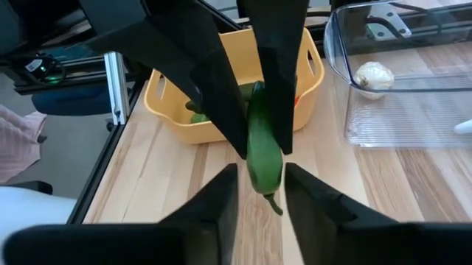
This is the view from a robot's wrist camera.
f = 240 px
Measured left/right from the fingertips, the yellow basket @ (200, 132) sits 0.057 metres left.
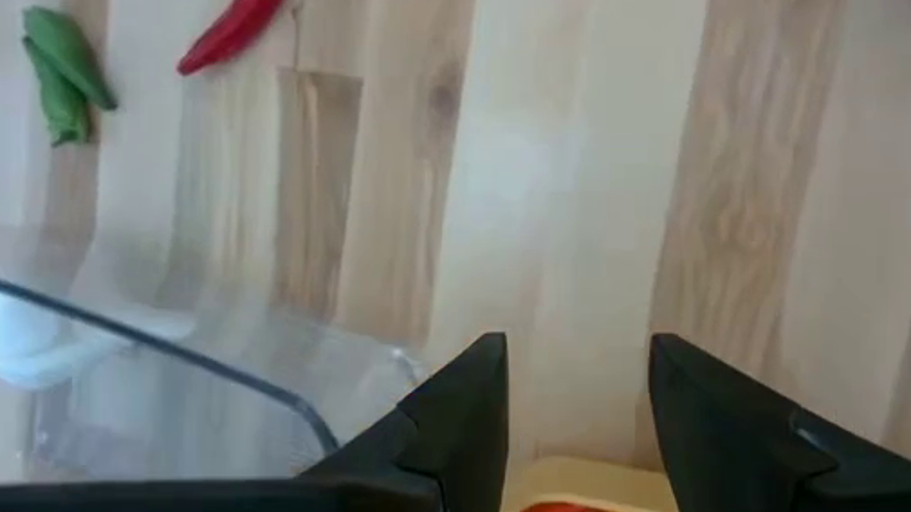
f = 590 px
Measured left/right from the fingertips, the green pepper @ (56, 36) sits 0.221 metres left.
